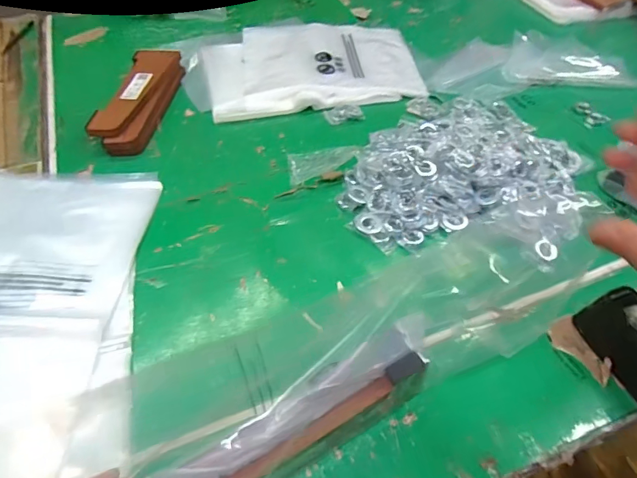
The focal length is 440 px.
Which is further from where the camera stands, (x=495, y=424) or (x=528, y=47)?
(x=528, y=47)

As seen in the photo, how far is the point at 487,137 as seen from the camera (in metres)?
0.671

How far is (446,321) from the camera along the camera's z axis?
503 mm

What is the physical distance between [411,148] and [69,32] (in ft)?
2.490

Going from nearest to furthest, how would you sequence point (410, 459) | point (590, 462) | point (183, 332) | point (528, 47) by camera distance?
point (410, 459) → point (183, 332) → point (590, 462) → point (528, 47)

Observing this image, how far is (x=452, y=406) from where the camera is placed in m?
0.452

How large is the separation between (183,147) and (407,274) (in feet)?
1.334

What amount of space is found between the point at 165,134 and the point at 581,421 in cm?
68.6

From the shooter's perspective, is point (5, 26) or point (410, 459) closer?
point (410, 459)

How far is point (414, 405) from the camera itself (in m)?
0.454

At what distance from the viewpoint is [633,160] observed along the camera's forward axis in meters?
0.340

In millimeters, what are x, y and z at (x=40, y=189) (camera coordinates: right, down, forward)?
(-396, -70, 620)

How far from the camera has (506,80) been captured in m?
0.807

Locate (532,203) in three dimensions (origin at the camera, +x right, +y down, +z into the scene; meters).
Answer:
(0.296, -0.049, 0.604)

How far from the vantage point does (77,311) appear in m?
0.503

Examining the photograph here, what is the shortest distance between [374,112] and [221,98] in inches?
10.58

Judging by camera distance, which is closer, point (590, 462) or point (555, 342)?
point (555, 342)

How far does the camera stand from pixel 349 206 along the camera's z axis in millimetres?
613

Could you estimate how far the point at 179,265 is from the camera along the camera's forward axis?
559 millimetres

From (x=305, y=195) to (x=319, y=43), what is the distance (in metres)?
0.389

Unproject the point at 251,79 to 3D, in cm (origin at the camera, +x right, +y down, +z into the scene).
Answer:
(-12.1, -28.9, 79.2)

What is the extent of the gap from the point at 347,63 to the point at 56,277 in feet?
1.976

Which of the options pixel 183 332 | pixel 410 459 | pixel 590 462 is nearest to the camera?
pixel 410 459
